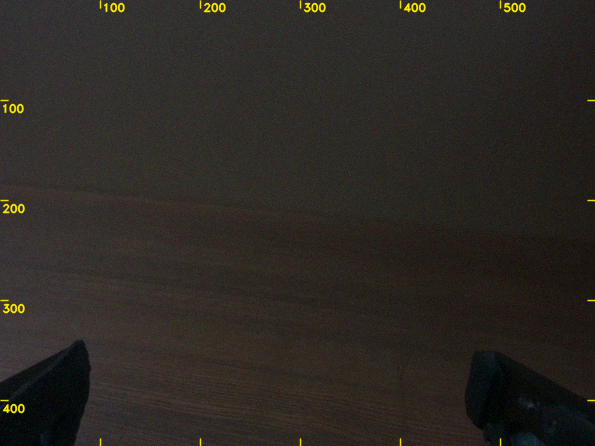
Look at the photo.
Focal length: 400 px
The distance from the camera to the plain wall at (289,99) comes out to 23 inches.
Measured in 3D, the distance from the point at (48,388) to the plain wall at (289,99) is 21 inches.
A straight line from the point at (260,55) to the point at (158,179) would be 10 inches long.
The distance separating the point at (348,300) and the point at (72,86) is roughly 20 inches.
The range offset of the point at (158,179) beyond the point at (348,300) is 8 inches.
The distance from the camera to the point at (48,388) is 3 inches.
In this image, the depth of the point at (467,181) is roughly 24 inches.
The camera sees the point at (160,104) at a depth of 23 inches.
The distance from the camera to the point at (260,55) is 22 inches.
